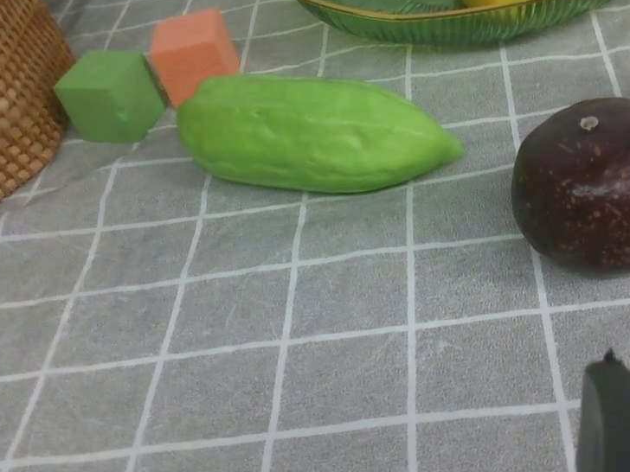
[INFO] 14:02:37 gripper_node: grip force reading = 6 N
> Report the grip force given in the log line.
The grip force reading is 6 N.
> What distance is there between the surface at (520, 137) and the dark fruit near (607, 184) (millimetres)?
99 millimetres
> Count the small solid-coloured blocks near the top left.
Two
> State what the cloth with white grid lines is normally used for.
Covering a table
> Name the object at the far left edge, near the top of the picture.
A woven wicker item
